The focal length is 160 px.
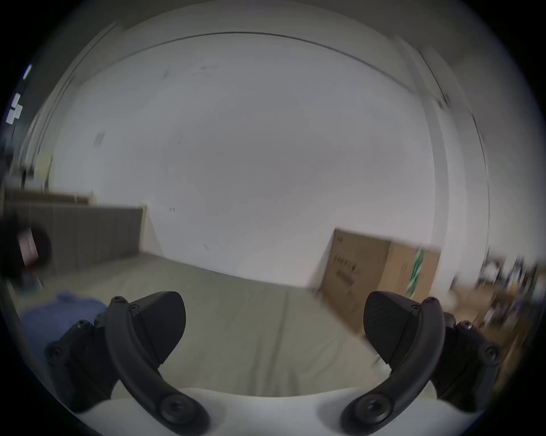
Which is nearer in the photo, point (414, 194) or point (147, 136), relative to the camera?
point (147, 136)

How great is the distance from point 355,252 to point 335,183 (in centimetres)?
57.0

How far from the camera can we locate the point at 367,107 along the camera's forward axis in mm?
1153

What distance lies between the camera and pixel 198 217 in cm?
111.0

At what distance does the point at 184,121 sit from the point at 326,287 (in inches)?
69.11

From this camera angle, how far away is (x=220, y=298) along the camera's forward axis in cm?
76.2

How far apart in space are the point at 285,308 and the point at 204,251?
708mm

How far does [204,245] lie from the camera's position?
1.117 m

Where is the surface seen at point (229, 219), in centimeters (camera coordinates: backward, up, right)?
(-113.2, -1.0, -31.5)

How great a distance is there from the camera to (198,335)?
44.3cm

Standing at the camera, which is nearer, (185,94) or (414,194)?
(185,94)

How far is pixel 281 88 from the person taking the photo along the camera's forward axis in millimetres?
1117

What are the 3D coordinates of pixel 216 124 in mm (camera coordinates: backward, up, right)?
(-1096, 751, -451)

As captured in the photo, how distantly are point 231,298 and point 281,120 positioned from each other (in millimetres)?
1298

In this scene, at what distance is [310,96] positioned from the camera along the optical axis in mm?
1130

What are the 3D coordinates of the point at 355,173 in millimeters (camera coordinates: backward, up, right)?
(-1187, 366, 676)

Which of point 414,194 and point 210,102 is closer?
point 210,102

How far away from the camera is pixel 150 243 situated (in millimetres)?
1067

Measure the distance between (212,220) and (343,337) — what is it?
1.093m

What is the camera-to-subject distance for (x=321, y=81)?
1.124 meters

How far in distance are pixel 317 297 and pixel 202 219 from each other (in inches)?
39.32
